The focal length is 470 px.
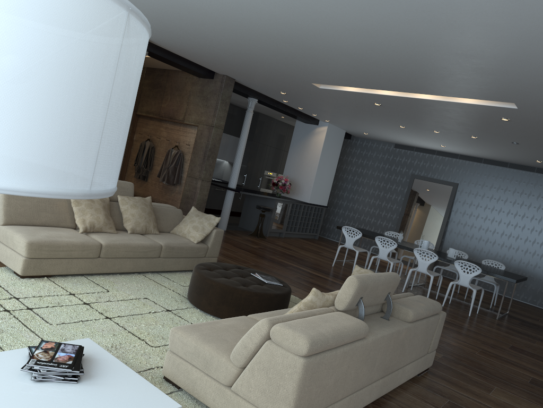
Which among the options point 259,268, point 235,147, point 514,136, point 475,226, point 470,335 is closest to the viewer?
point 470,335

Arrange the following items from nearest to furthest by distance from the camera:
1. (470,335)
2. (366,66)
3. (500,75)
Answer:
(500,75), (366,66), (470,335)

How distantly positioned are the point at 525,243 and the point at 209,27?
8617 mm

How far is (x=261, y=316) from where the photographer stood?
363 cm

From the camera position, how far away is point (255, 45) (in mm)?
6030

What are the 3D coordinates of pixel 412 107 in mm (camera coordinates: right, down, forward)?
(2224, -1523, 7399)

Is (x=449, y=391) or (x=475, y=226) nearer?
(x=449, y=391)

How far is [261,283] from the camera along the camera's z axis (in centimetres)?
482

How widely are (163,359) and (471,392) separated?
9.10 feet

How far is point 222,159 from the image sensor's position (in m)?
12.9

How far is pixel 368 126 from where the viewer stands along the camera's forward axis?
10636 millimetres

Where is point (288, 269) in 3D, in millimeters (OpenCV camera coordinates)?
(275, 1068, 7731)

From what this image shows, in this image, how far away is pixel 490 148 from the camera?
9565mm

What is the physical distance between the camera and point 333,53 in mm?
5525

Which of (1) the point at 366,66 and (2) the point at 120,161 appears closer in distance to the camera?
(2) the point at 120,161

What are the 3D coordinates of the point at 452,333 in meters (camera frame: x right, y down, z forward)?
(2.37, 1.69, 6.16)

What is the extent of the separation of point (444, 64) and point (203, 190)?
5163 millimetres

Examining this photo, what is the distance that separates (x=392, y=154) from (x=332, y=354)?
10573 millimetres

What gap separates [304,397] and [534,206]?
9886 mm

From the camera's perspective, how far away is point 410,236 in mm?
11964

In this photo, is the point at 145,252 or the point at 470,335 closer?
the point at 145,252

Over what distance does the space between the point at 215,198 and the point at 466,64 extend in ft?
28.1

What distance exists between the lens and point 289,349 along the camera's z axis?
2.49m
